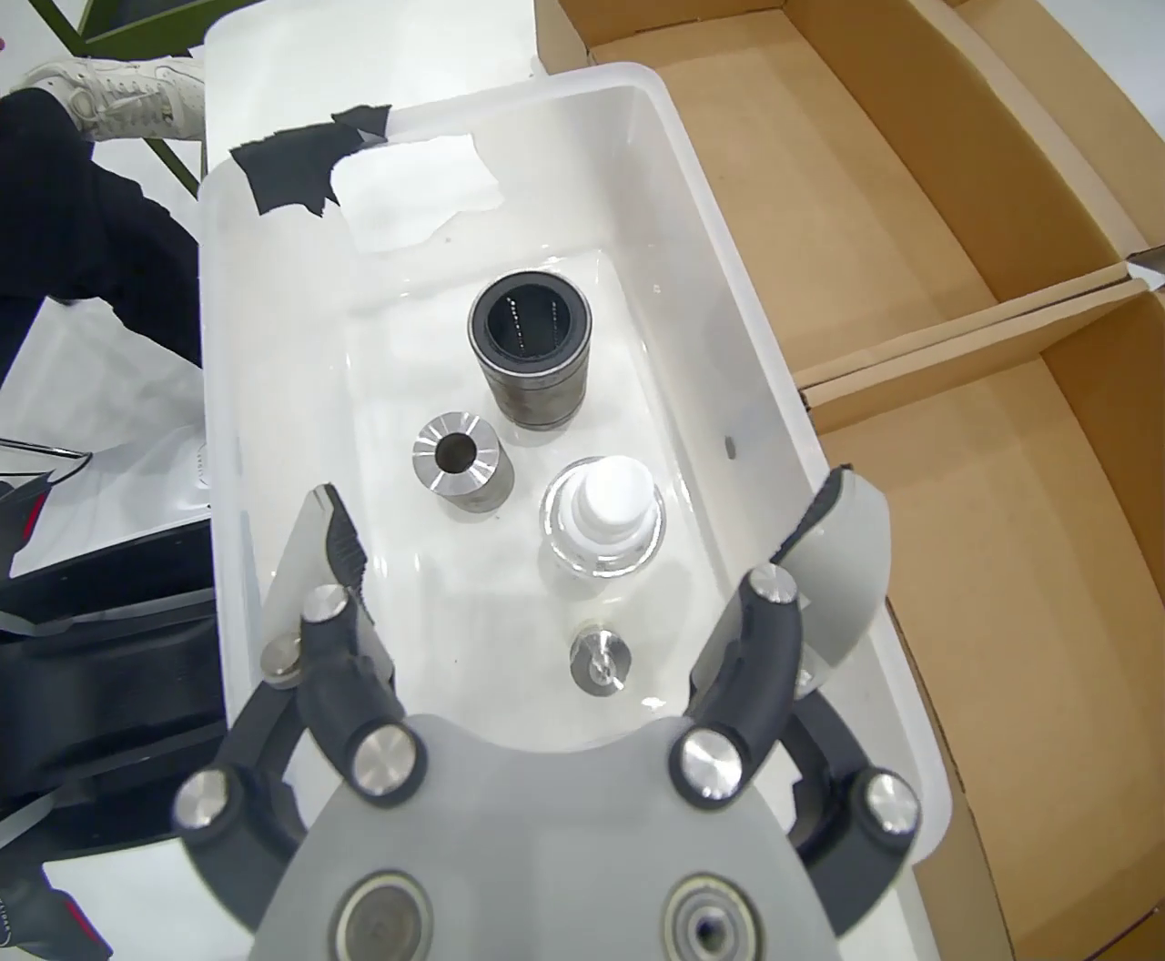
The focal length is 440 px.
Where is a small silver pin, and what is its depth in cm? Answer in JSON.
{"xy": [600, 657], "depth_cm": 17.1}
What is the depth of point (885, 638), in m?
0.121
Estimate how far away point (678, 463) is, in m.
0.231
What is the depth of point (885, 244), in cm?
26.0
